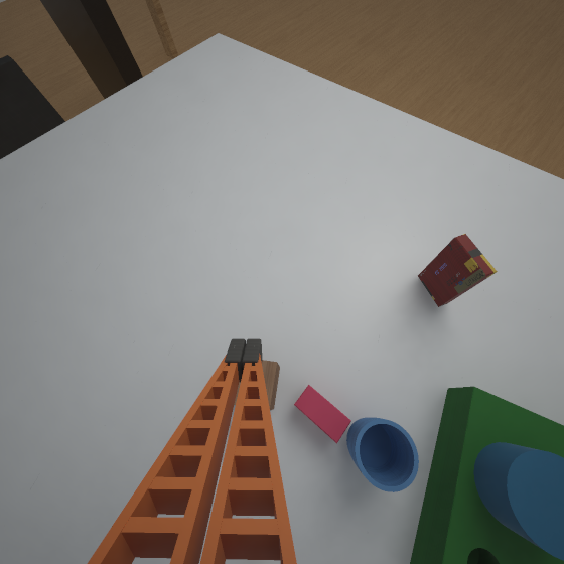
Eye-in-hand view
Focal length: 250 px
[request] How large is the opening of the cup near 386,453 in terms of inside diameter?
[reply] Roughly 39 mm
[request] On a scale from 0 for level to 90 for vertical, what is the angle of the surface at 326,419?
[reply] Roughly 0 deg
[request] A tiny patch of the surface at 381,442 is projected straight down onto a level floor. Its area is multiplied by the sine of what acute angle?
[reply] Roughly 90 deg
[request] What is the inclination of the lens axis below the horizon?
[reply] Roughly 65 deg
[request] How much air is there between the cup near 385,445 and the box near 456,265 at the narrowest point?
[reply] Roughly 136 mm
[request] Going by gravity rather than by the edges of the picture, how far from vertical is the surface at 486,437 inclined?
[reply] Roughly 90 deg
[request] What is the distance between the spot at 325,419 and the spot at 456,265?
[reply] Roughly 183 mm
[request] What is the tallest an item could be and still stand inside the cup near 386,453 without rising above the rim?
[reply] Roughly 46 mm
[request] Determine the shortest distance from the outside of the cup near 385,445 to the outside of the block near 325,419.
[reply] Roughly 4 mm
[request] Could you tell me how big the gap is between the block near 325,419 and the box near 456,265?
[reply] Roughly 156 mm
